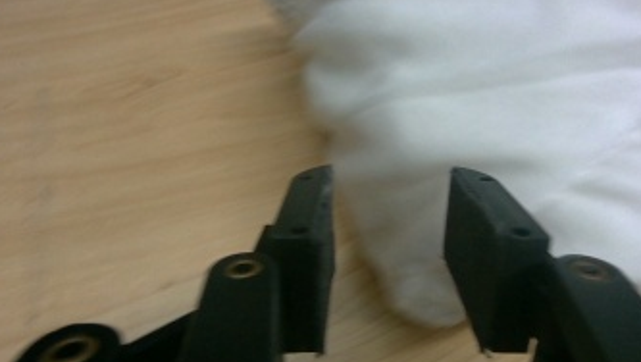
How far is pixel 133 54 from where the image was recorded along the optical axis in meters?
0.29

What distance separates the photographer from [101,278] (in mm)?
198

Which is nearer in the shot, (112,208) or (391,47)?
(391,47)

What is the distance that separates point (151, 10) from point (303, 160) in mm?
187

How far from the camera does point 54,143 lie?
0.809 ft

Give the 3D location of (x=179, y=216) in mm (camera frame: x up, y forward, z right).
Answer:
(-18, 217, -70)

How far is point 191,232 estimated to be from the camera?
21.2 centimetres

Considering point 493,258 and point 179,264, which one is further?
point 179,264

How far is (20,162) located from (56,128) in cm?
2.8

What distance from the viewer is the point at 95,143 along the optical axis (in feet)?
0.81

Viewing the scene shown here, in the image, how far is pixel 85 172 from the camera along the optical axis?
234mm

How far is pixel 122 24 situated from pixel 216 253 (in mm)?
207

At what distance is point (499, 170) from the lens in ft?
0.47

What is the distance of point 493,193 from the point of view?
0.09m

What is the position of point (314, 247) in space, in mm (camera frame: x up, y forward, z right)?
(-12, 78, -1)

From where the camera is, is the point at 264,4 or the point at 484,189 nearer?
the point at 484,189

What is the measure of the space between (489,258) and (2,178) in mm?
253
